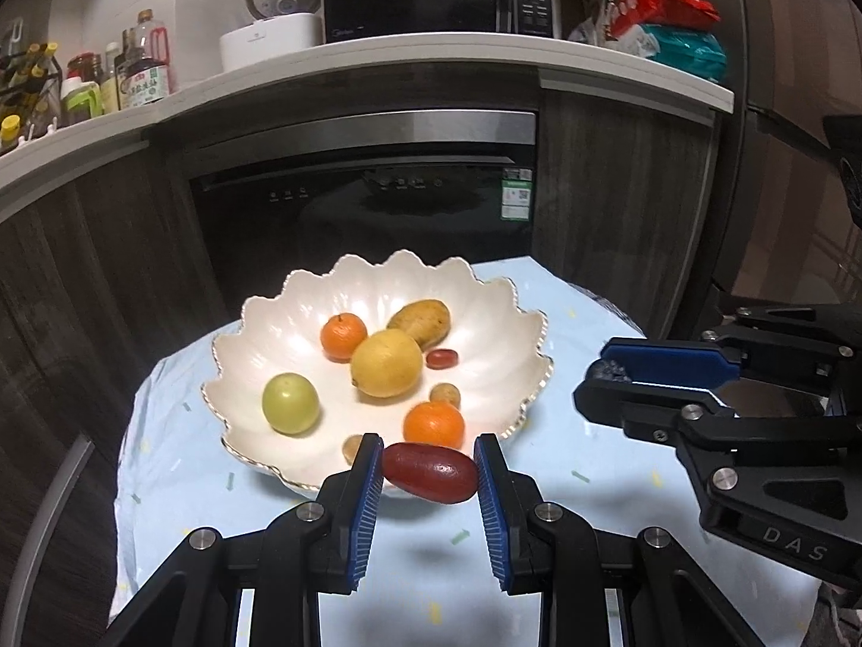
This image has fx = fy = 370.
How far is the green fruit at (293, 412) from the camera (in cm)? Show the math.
Real size ≈ 5.0 cm
Edges: (279, 374), (302, 435)
Size in the image = √((302 − 279)² + (435 − 374)²) = 65 px
Depth = focal length × real size ÷ size in the image = 370 × 5.0 ÷ 65 = 28.5 cm
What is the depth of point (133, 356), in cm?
45.3
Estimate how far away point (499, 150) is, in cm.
47.2
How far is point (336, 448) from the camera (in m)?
0.272
